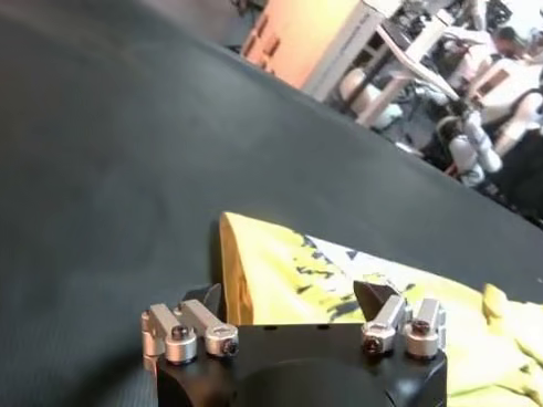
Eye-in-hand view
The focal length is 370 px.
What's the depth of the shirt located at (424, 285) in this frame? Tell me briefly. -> The shirt located at (424, 285) has a depth from the camera of 15.6 inches.
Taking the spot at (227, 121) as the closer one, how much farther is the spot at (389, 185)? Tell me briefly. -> The extra depth of the spot at (389, 185) over the spot at (227, 121) is 5.4 inches.
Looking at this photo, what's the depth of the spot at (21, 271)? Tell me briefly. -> The distance between the lens and the spot at (21, 271) is 8.0 inches.
